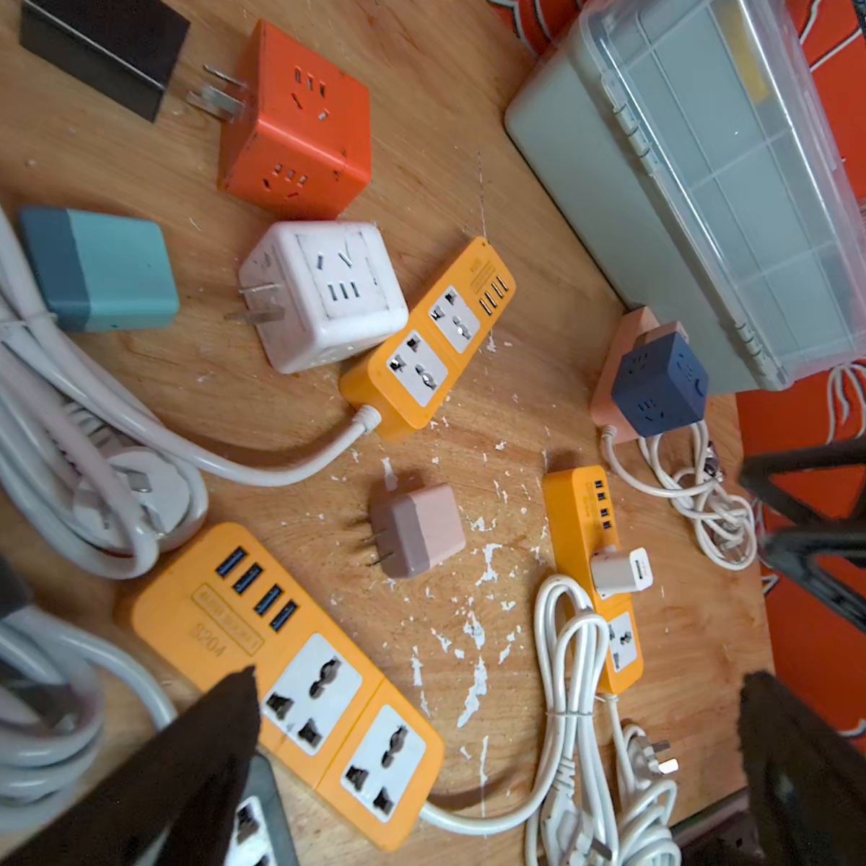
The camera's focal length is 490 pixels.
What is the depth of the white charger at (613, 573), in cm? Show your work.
Real size ≈ 4.2 cm
Edge pixels: (592, 579), (649, 564)
Apparent size = √((649 − 592)² + (579 − 564)²) = 59 px
Depth = focal length × real size / apparent size = 490 × 4.2 / 59 = 34.9 cm
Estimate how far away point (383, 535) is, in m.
0.269
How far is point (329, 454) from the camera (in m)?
0.255
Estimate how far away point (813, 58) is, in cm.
59.1
